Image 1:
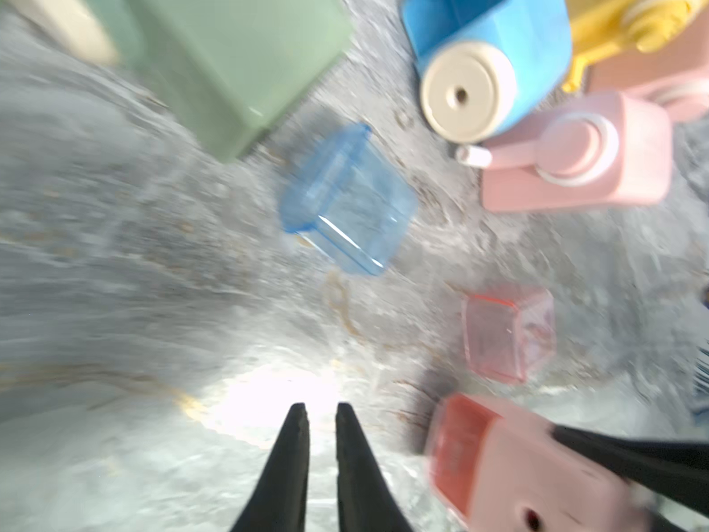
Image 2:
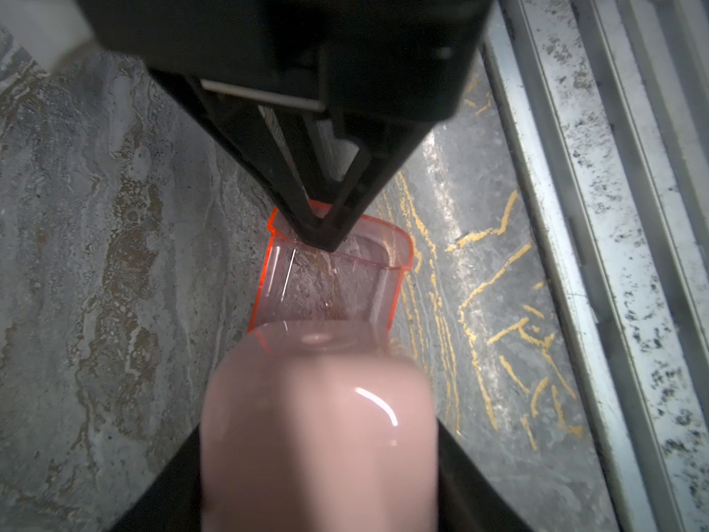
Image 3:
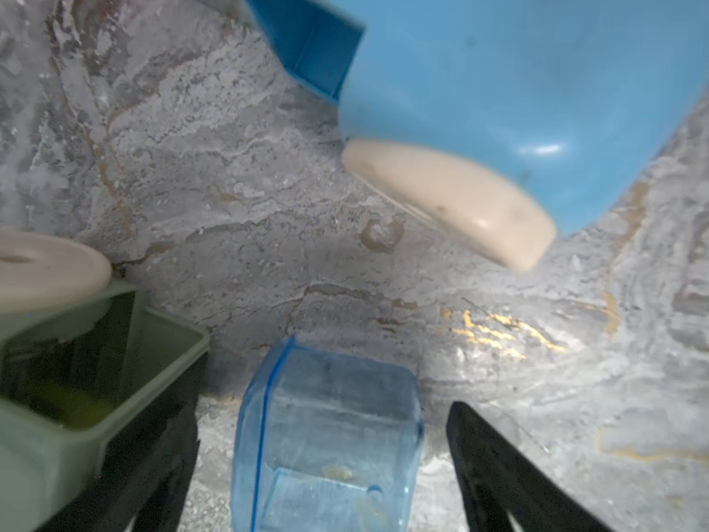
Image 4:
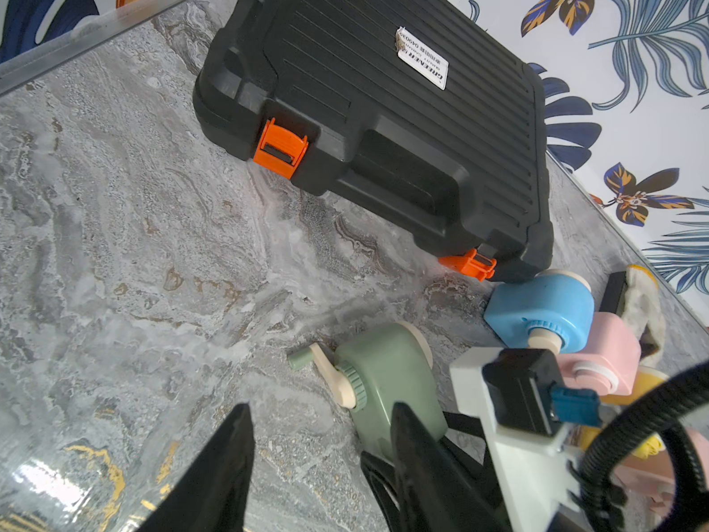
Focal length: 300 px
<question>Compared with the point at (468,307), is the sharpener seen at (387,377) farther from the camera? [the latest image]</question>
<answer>nope</answer>
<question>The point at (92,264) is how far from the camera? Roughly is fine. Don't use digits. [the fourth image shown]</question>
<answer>one hundred ninety-two millimetres</answer>
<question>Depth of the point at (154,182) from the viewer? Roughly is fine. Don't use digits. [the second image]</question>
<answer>one hundred thirty-nine millimetres</answer>
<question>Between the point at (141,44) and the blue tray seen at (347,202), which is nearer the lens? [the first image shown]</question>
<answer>the point at (141,44)</answer>
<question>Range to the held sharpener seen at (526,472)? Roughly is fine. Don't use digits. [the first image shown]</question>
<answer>one hundred fifty-three millimetres</answer>
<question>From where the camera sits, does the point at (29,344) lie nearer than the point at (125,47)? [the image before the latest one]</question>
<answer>yep</answer>
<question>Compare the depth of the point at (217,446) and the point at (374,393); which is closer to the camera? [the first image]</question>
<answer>the point at (217,446)</answer>
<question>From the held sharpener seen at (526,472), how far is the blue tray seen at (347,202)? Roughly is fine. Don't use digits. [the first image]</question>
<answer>one hundred forty-three millimetres</answer>
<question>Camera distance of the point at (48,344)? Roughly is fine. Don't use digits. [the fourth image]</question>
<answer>one hundred seventy-two millimetres</answer>
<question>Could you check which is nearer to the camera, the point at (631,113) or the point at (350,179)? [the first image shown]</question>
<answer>the point at (350,179)</answer>
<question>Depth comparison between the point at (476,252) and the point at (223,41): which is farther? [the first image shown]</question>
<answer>the point at (476,252)</answer>
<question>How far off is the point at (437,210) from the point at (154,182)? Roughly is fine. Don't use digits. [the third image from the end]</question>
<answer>one hundred thirty-nine millimetres</answer>
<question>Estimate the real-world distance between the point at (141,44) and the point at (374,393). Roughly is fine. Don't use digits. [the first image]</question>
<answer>one hundred eighty-three millimetres</answer>
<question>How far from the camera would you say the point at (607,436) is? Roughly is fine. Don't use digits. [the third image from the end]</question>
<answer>one hundred forty-four millimetres</answer>
